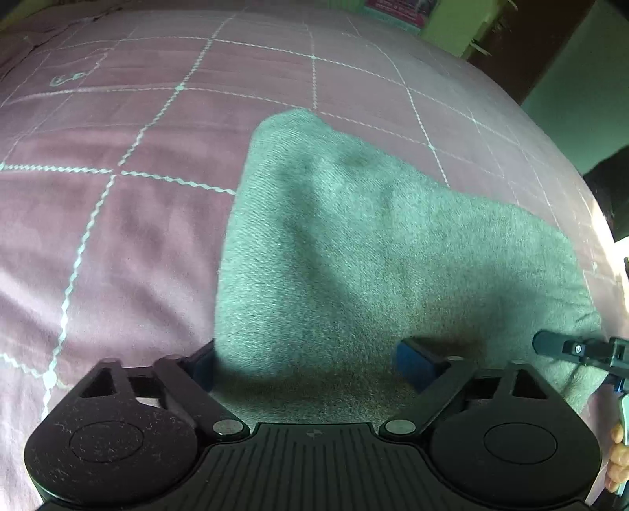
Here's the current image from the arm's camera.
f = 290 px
Prompt: How far back from the lens is the pink checked bed sheet at 118,236, in centimetres? No need to be exact.
Response: That's 15 cm.

Prompt: What's the length of the vector from the spot at pixel 352,353 to the spot at pixel 133,109, in centimetres? No need to be exact.
Response: I'd say 27 cm.

